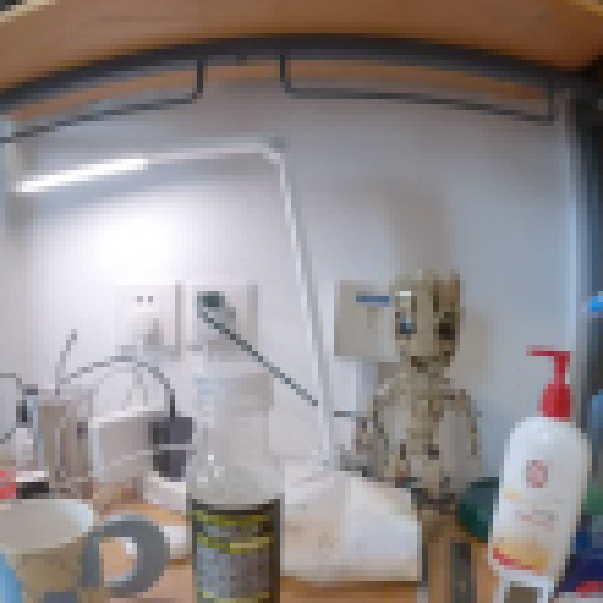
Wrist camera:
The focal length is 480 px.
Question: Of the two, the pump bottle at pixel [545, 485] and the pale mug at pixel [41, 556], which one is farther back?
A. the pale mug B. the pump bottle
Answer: B

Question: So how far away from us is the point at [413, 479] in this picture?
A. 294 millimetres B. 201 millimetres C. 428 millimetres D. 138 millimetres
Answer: C

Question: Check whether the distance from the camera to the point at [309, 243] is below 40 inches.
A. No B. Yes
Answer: B

